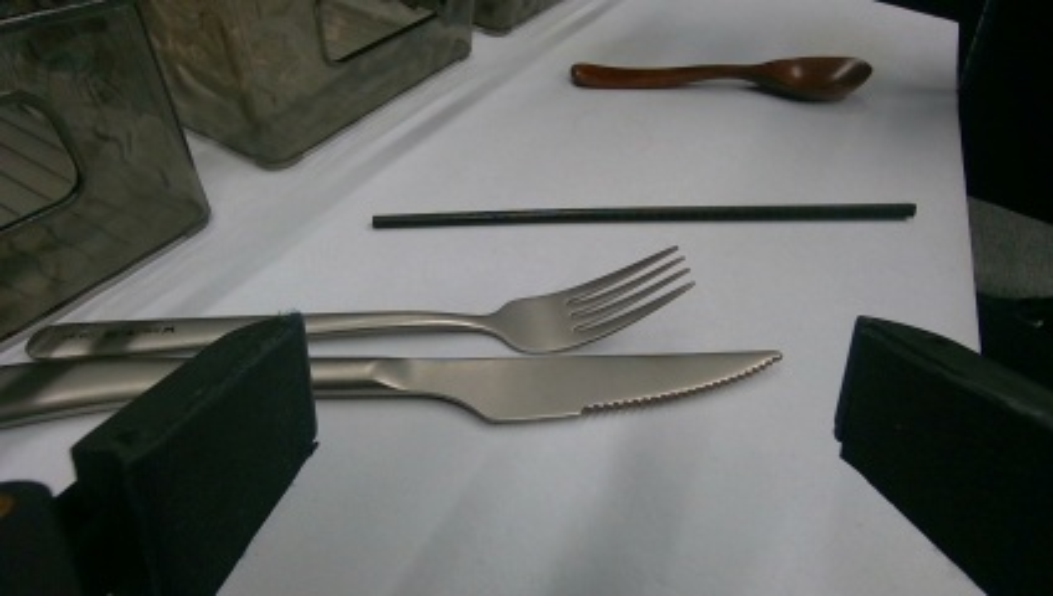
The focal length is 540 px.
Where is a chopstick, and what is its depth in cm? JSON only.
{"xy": [872, 212], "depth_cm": 24.2}
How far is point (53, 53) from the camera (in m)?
0.132
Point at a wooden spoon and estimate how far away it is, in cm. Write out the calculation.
Position in the image: (813, 78)
Edge pixels: (572, 79), (865, 79)
Apparent size = 865 - 572 = 293 px
Real size: about 17.3 cm
Distance from the camera = focal length * real size / apparent size = 540 * 17.3 / 293 = 31.9 cm
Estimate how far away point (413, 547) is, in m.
0.128
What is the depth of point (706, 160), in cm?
26.1
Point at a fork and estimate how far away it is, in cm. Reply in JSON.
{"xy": [547, 324], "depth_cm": 17.8}
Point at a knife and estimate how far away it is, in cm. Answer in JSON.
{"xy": [540, 388], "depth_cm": 16.0}
